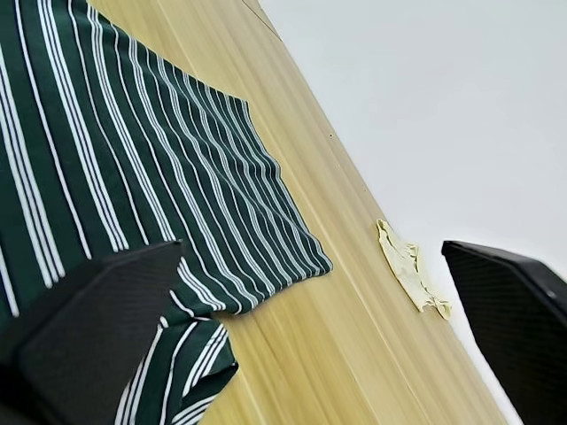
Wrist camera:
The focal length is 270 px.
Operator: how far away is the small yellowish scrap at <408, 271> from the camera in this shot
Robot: 61.7 centimetres
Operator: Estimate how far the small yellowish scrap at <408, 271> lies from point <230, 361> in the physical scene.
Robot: 54.4 centimetres
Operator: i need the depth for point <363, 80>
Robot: 72.1 centimetres
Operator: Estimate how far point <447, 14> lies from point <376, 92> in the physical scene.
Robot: 21.4 centimetres
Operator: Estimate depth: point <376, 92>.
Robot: 71.2 centimetres
